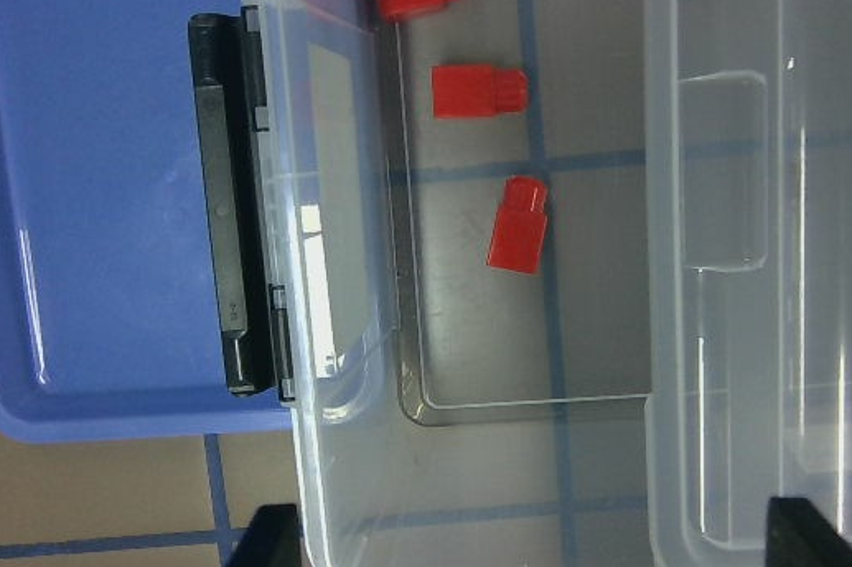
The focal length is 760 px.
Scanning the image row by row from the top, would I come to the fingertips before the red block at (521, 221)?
No.
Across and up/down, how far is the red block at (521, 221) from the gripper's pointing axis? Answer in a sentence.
It's 0.017 m to the right and 0.035 m up in the gripper's frame.
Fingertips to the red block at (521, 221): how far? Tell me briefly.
The red block at (521, 221) is 0.317 m away.
